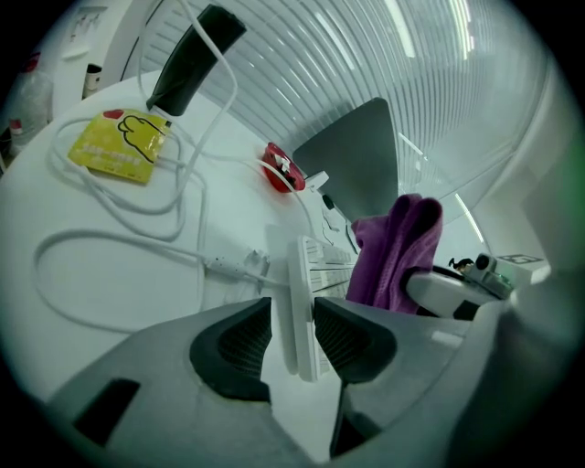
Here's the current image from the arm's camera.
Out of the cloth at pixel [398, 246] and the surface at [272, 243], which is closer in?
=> the cloth at pixel [398, 246]
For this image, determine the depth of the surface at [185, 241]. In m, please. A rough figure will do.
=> 0.08 metres
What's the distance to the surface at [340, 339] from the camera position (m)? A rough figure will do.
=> 0.07 metres
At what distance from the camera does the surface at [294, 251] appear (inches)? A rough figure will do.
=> 5 inches
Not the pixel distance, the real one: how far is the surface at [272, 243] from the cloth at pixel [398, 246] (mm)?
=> 124 millimetres
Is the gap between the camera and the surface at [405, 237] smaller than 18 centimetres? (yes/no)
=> yes
